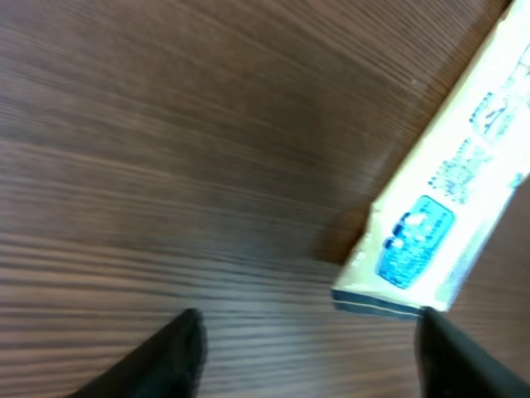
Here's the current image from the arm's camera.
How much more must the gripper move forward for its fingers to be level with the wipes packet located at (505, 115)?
0.154 m ahead.
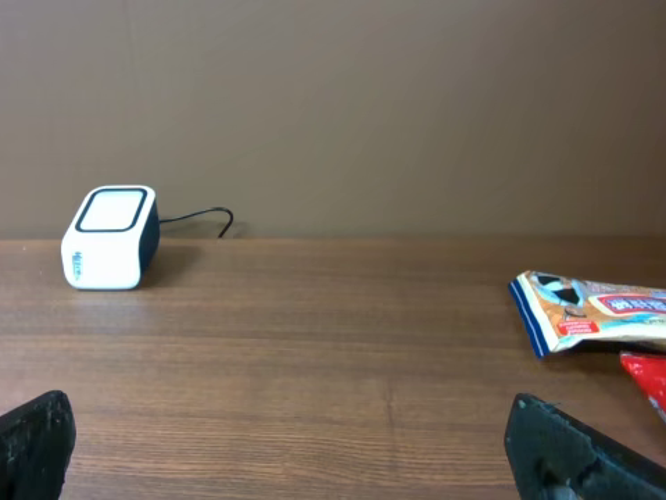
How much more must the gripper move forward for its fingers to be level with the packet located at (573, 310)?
0.273 m ahead.
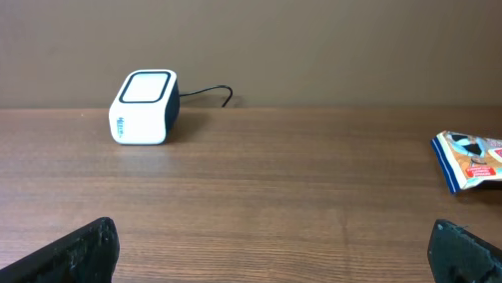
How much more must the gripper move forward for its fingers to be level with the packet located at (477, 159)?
0.273 m ahead.
